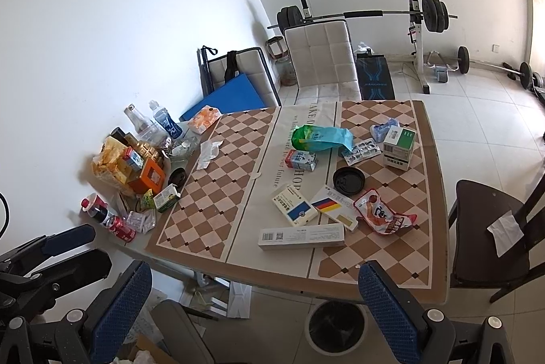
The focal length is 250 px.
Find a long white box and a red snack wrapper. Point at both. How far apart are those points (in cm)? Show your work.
Long white box: pixel (302, 236), depth ≈ 52.3 cm
Red snack wrapper: pixel (384, 218), depth ≈ 48.6 cm
Gap across the image ≈ 18.5 cm
Depth gap = 52.3 - 48.6 = 3.7 cm
Straight-line distance = √(gap across the image² + depth gap²) = √(18.5² + 3.7²) = 18.9 cm
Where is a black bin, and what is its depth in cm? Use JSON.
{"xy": [337, 326], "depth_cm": 91.3}
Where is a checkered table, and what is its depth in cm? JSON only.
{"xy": [197, 224], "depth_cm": 70.2}
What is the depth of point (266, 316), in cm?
114.8
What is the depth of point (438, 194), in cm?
46.5
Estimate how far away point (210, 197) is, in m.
0.746
